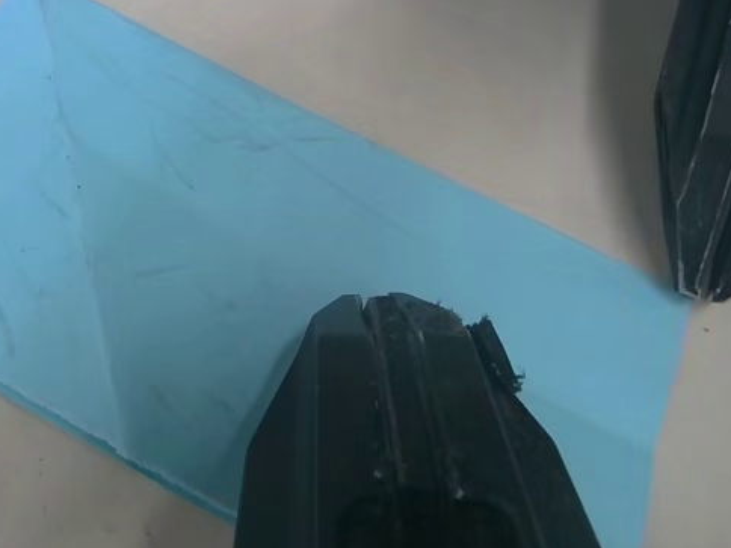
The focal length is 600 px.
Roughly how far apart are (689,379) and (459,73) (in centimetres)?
7.6

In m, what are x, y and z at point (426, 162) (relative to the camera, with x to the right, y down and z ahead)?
(0.012, -0.022, 0.119)

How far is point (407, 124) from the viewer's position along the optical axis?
0.12 metres

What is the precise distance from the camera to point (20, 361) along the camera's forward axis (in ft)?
0.29

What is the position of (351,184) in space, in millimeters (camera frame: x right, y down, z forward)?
(-3, -17, 113)

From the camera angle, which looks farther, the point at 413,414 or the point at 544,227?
the point at 544,227

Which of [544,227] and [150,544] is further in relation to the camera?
[544,227]

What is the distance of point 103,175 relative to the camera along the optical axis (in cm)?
10.4

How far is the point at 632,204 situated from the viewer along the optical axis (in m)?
0.12

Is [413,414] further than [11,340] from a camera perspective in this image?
No

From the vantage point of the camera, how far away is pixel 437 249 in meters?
0.11

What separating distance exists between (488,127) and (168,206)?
67 mm

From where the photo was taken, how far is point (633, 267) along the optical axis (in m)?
0.12

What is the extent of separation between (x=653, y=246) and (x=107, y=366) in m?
0.10

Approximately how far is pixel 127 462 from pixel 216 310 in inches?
1.05

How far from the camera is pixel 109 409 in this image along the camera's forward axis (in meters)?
0.09

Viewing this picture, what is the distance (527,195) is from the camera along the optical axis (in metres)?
0.12

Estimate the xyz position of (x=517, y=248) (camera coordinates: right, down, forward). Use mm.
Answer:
(28, -5, 114)

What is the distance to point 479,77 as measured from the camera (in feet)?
0.43

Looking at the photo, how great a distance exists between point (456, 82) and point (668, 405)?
0.08 metres

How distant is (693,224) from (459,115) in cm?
4.9
